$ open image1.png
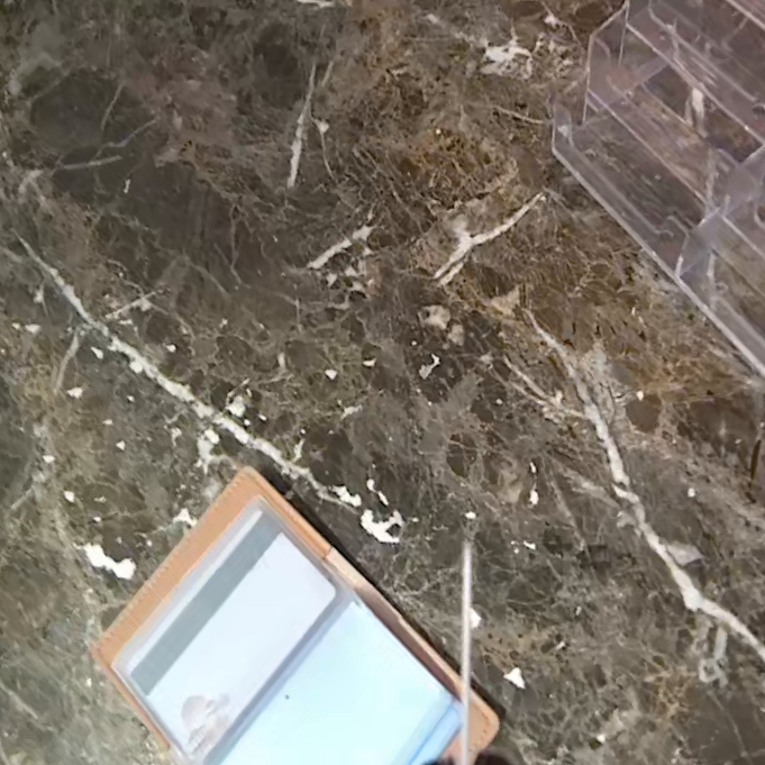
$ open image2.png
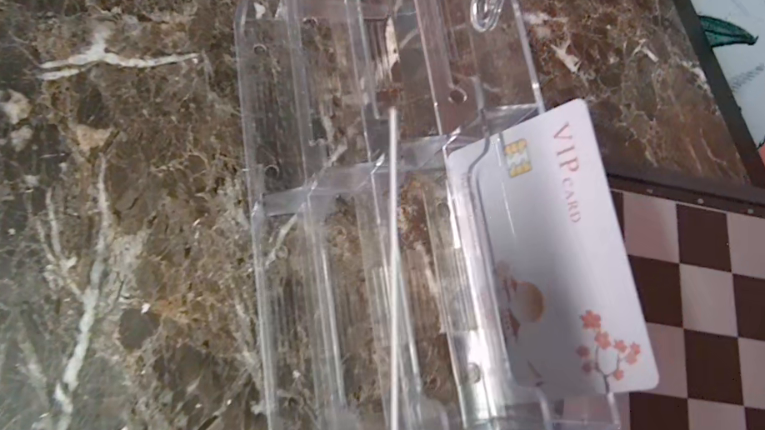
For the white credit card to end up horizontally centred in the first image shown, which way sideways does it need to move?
Right
